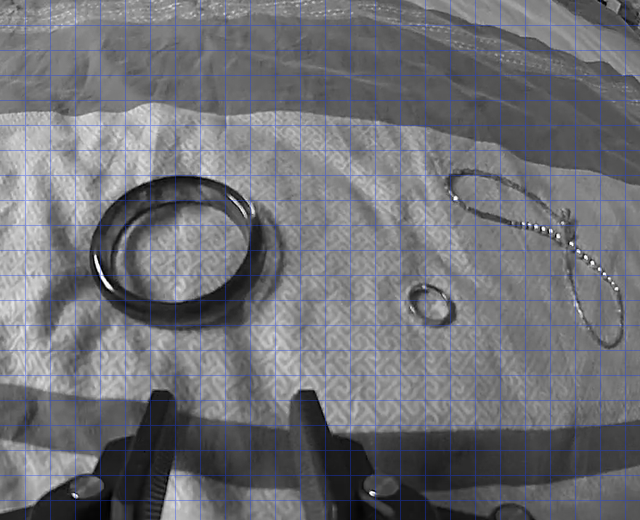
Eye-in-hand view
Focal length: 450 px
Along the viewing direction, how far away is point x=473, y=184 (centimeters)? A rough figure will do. 25 cm
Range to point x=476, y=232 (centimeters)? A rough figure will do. 23 cm
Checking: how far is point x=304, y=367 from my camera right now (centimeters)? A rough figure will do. 17 cm
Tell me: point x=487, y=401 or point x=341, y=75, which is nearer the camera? point x=487, y=401
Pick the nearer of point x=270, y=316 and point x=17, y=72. point x=270, y=316
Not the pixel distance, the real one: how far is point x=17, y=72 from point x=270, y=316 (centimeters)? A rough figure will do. 29 cm
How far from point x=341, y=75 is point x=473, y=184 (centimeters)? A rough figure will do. 12 cm
